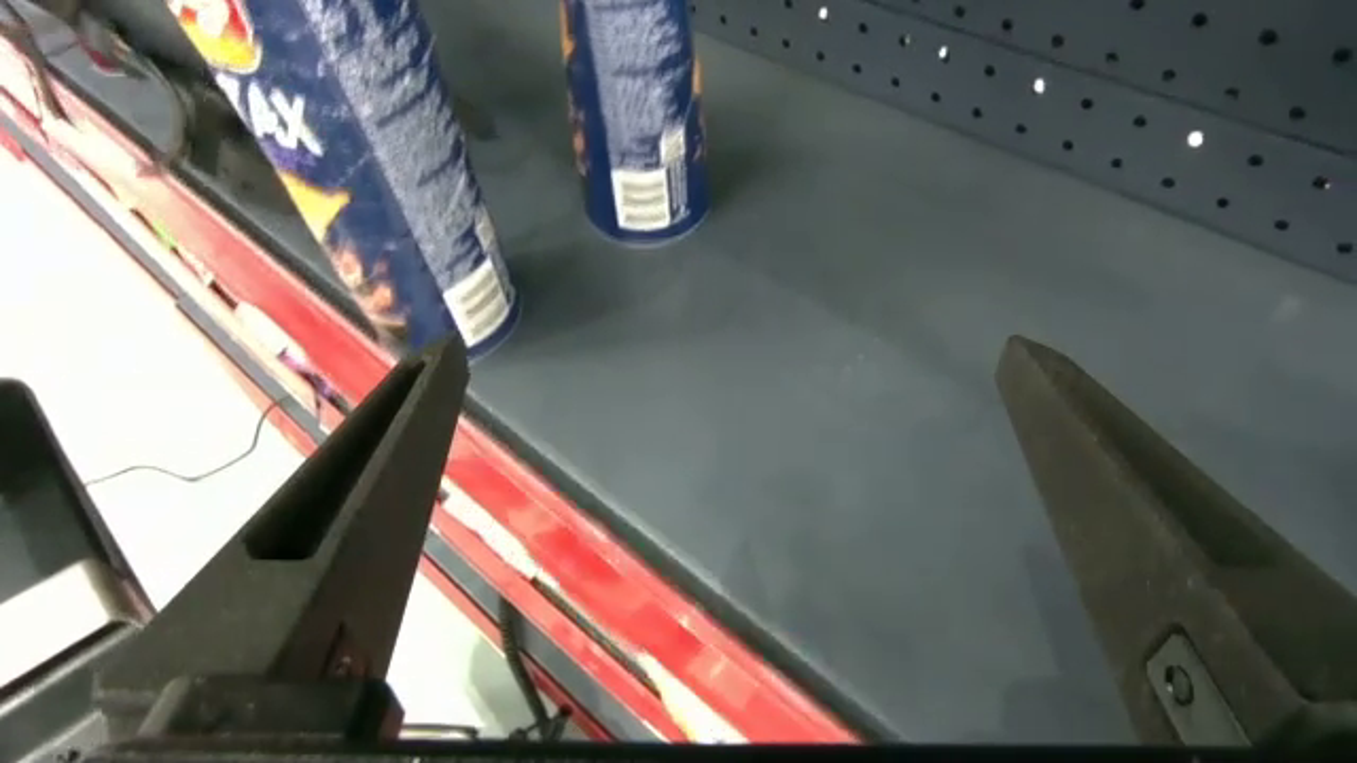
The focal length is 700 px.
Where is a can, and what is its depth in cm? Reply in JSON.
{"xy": [323, 64], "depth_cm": 19.0}
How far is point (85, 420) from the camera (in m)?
1.438
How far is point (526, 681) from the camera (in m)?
1.047
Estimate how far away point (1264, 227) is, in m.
0.315
